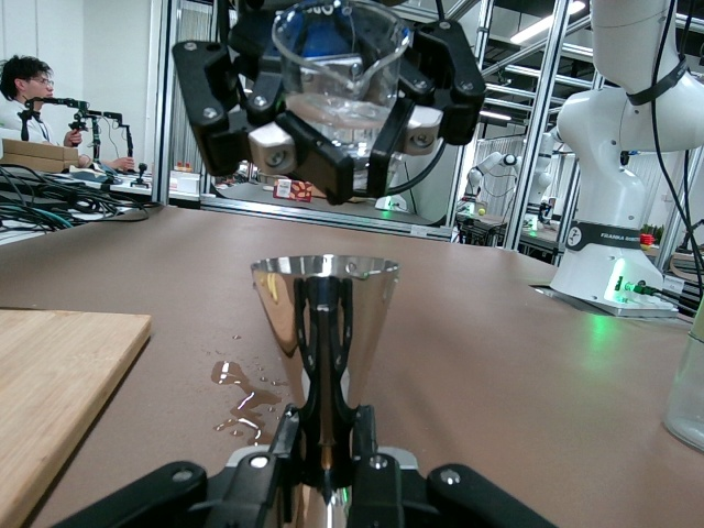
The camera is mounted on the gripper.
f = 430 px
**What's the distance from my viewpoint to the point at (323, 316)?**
0.113 metres

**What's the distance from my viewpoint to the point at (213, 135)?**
0.219 metres

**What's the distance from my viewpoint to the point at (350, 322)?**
0.116 metres

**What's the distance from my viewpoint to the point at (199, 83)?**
0.227 metres

